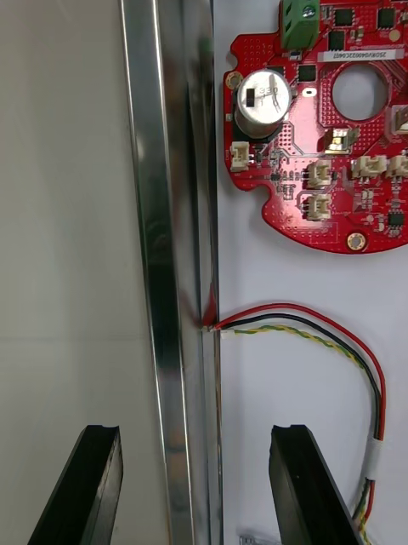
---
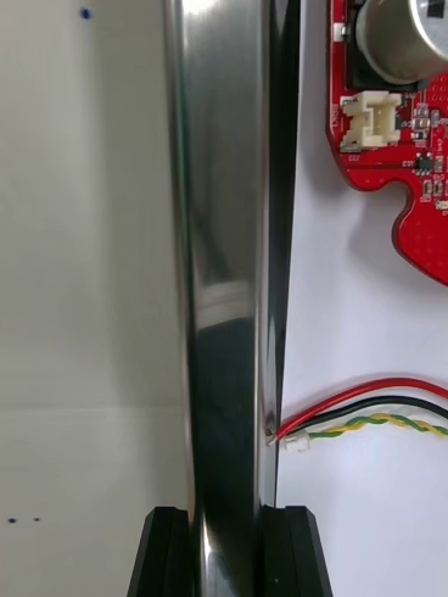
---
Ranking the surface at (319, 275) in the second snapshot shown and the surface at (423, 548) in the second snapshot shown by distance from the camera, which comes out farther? The surface at (423, 548) in the second snapshot shown.
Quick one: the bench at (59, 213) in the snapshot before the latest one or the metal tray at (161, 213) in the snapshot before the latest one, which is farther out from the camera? The bench.
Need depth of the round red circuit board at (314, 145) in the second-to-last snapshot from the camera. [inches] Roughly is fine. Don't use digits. Four inches.
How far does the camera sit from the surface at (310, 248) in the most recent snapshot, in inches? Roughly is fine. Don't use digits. Four inches.
